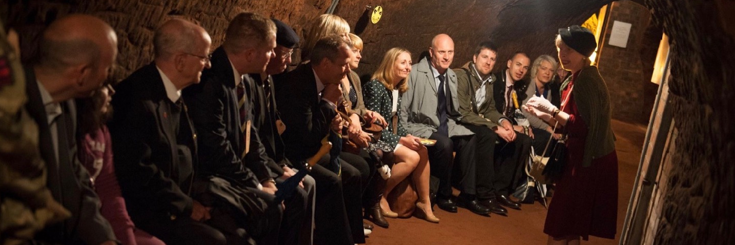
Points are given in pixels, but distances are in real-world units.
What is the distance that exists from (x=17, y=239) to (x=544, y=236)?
4.61 meters

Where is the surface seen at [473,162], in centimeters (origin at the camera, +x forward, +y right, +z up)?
(598, 95, -36)

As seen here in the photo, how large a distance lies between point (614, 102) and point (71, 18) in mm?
14415

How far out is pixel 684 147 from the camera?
290cm

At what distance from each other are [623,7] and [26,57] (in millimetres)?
13993

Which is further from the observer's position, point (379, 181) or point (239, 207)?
point (379, 181)

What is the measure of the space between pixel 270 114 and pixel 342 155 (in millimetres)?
984

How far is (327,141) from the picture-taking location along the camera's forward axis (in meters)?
4.04

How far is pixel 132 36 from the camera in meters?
3.38

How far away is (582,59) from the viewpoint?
382cm

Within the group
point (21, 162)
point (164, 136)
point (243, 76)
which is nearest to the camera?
point (21, 162)

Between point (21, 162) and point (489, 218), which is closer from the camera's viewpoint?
point (21, 162)

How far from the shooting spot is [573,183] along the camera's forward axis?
385 centimetres

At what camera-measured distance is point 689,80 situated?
263 centimetres

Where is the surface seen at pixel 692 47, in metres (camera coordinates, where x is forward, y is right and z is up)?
(2.38, 1.17, 0.27)

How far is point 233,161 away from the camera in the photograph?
328 cm

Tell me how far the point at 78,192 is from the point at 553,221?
107 inches

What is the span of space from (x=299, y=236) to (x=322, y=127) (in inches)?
29.2

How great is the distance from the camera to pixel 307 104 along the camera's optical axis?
404 cm

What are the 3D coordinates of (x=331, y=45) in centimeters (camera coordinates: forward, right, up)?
(412, -22, 47)

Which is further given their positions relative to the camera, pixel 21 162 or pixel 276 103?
pixel 276 103

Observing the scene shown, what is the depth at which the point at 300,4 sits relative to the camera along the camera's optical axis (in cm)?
497

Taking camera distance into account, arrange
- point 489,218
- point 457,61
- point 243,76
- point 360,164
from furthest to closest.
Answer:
1. point 457,61
2. point 489,218
3. point 360,164
4. point 243,76
